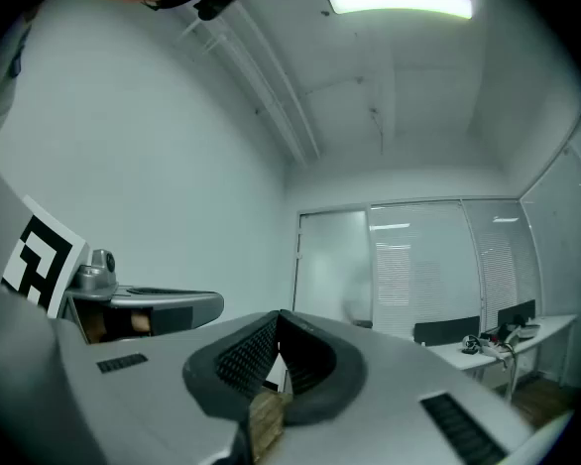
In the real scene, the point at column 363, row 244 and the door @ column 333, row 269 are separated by 1.5ft, point to point.
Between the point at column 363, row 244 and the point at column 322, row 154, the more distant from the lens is the point at column 322, row 154.
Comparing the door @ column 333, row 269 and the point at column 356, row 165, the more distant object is the point at column 356, row 165.
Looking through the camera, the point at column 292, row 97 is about 4.8ft away.
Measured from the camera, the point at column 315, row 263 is 6.0ft away.
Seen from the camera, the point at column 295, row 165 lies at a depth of 8.4ft.
